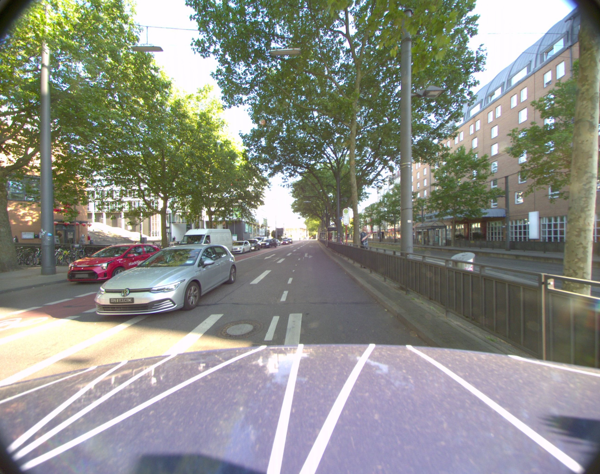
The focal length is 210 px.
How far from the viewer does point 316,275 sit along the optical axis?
9.10 meters

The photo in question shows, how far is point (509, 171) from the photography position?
3080 centimetres

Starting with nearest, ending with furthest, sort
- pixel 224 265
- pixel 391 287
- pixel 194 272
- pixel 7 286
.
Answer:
pixel 194 272 < pixel 391 287 < pixel 224 265 < pixel 7 286

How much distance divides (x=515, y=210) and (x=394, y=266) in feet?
123

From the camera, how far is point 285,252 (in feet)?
78.6

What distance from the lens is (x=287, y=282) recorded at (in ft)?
26.2

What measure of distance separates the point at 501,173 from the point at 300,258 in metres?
35.9

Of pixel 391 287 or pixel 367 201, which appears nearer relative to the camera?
pixel 391 287

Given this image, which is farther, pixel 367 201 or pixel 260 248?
pixel 367 201

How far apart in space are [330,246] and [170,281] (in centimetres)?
1913

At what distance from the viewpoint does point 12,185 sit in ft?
36.8

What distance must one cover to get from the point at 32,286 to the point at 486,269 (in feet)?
63.8

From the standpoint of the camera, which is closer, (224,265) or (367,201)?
(224,265)

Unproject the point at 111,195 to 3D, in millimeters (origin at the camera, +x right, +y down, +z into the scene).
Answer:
(-17922, -4145, 19921)

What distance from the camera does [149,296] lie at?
3983mm

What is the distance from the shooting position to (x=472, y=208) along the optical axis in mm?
22395

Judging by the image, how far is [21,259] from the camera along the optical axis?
1239cm

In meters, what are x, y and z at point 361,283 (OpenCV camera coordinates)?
(1.97, 1.43, 6.84)

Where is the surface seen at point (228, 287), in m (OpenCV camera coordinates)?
(-2.46, 1.62, 7.11)

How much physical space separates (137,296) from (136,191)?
23.2 m

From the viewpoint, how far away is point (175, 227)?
6677 cm

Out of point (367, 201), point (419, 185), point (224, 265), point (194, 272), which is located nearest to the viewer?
point (194, 272)

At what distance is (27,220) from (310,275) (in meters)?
40.0
